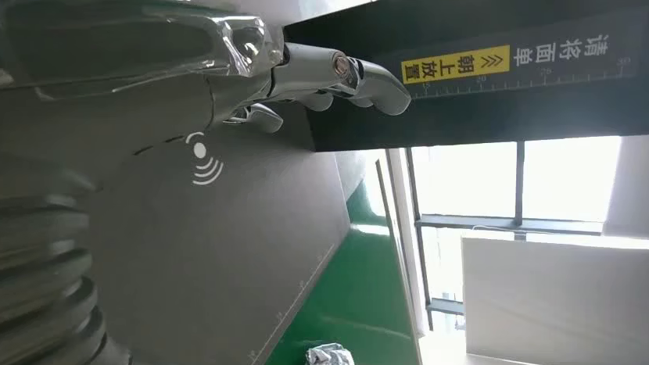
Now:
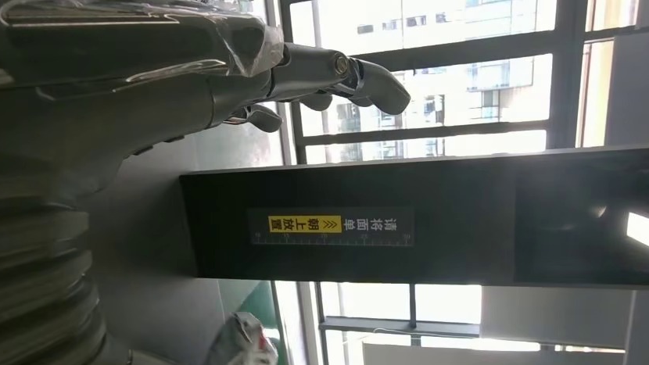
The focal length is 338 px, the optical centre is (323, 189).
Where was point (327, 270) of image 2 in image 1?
[480, 129]
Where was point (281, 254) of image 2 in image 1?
[417, 112]
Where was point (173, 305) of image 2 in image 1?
[295, 180]
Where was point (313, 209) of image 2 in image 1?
[467, 41]
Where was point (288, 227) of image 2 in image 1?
[429, 74]
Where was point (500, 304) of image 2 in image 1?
[634, 199]
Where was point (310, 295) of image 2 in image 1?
[405, 194]
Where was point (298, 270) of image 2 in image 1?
[441, 131]
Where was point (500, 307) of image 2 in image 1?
[634, 202]
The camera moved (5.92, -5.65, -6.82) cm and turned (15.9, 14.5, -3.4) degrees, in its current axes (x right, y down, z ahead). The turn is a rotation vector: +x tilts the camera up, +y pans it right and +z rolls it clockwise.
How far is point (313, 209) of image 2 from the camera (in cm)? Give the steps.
Same point in image 1: (467, 41)
Lens distortion: small
Without the rotation = (467, 41) rotated by (-15.9, -14.5, 3.4) degrees = (372, 155)
Disparity in x = 372 − 313 = 59 px
Pixels from centre = 372 − 323 = 49 px
Depth = (focal length × move right − pixels from centre × move ahead) / disparity = (338 × 5.92 − 49 × (-6.82)) / 59 = (2000.96 − (-334.18)) / 59 = 2335.14 / 59 = 39.6 cm
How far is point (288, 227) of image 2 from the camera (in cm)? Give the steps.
Same point in image 1: (429, 74)
Lens distortion: small
Without the rotation = (429, 74) rotated by (-15.9, -14.5, 3.4) degrees = (340, 178)
Disparity in x = 340 − 288 = 52 px
Pixels from centre = 340 − 323 = 17 px
Depth = (focal length × move right − pixels from centre × move ahead) / disparity = (338 × 5.92 − 17 × (-6.82)) / 52 = (2000.96 − (-115.94)) / 52 = 2116.9 / 52 = 40.7 cm
